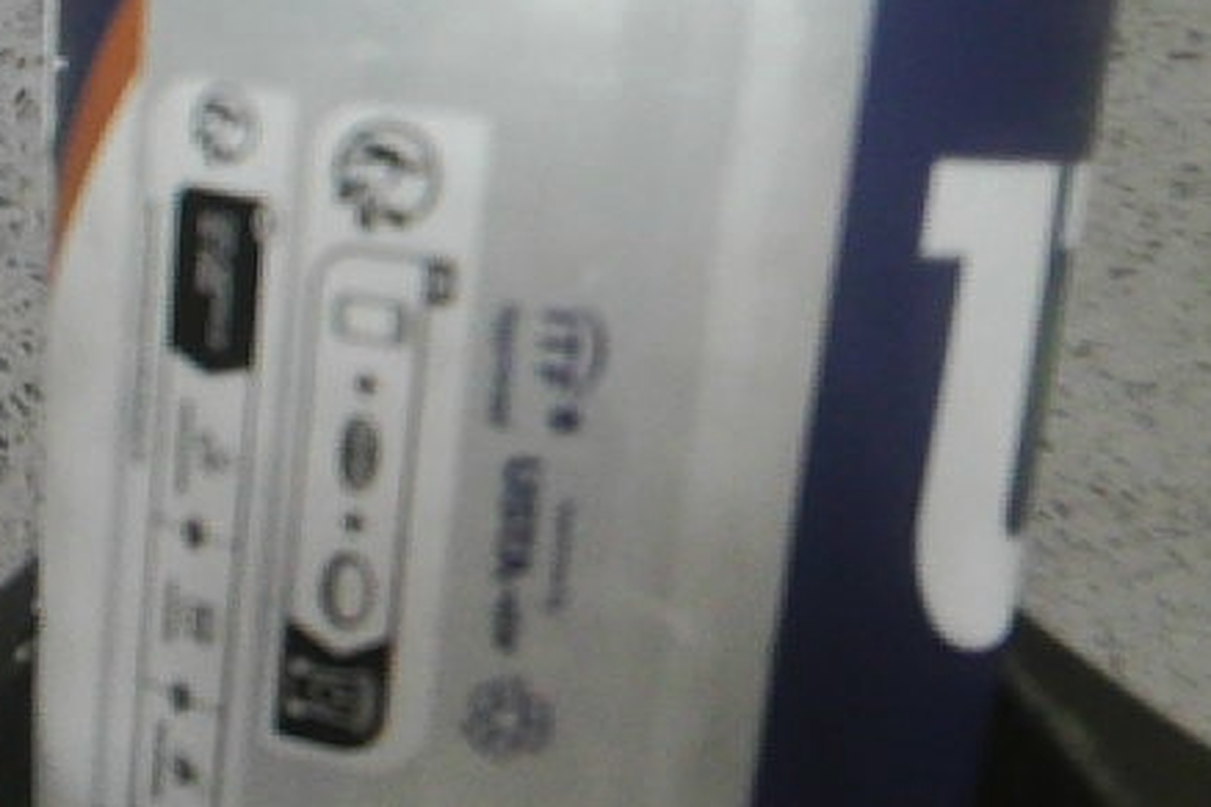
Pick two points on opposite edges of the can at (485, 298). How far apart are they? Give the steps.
True size ≈ 6.0 cm
Opposite edges: (53, 298), (1060, 298)
Size in the image = 1060 - 53 = 1007 px
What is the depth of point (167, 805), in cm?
7.9
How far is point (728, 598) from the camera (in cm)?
7.6
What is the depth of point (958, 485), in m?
0.080
